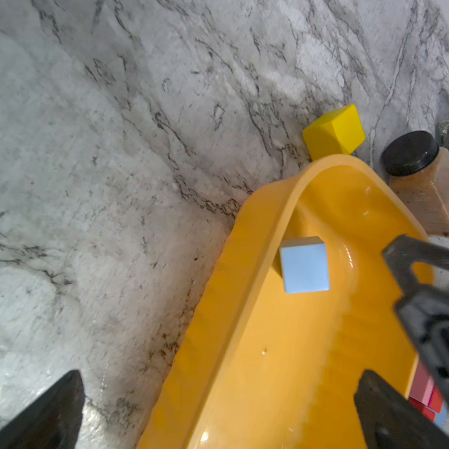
<question>If every pixel's x is replaced by image width minus x, does the black lid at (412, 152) then sit to the right or left of the yellow cube at (335, 133)?</question>
<answer>Left.</answer>
<question>If the arm slides the black lid to the left in the image, does that move it toward or away from the yellow cube at (335, 133)?</question>
<answer>Toward.</answer>
